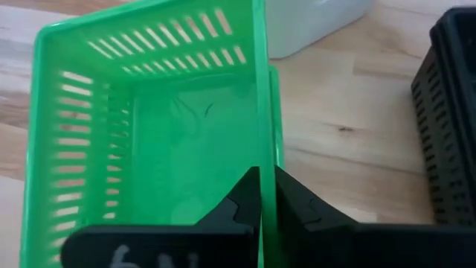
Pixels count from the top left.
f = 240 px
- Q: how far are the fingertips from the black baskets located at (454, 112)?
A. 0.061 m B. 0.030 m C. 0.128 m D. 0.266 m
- C. 0.128 m
